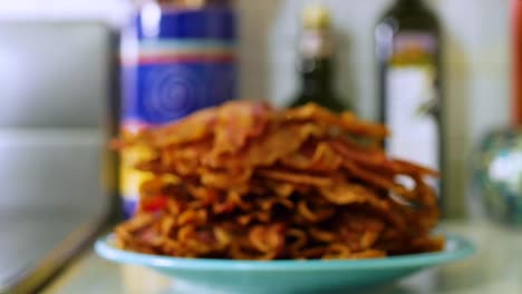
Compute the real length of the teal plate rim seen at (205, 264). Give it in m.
0.267 meters, roughly.
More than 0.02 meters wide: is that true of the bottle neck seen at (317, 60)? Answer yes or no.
yes
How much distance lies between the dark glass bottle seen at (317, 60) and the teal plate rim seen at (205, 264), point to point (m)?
Straight line: 0.472 meters.
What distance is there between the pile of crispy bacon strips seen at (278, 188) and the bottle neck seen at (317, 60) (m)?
That's roughly 0.420 meters.
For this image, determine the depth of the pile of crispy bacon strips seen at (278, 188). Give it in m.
The pile of crispy bacon strips seen at (278, 188) sits about 0.911 meters away.
